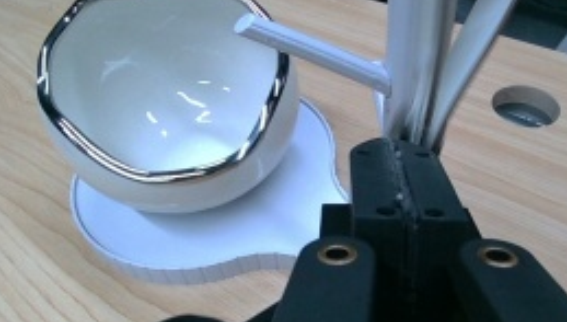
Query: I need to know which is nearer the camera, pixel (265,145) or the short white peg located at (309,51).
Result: The short white peg located at (309,51) is closer to the camera.
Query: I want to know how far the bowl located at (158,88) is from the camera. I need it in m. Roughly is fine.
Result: Around 0.31 metres.
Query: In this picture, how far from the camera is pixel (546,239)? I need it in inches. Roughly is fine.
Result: About 10 inches from the camera.
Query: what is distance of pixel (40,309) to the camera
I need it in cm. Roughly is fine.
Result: Approximately 27 centimetres.
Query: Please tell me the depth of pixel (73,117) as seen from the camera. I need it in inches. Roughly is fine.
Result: Around 10 inches.
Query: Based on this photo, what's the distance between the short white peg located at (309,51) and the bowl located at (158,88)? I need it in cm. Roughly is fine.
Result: About 19 centimetres, straight-line.
